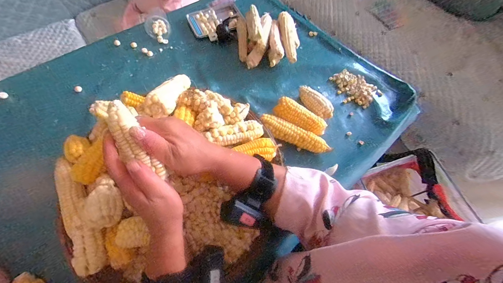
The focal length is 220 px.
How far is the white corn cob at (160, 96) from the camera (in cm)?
40.2
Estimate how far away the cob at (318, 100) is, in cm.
52.2
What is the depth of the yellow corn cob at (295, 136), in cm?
47.9
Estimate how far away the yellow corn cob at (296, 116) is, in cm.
49.4
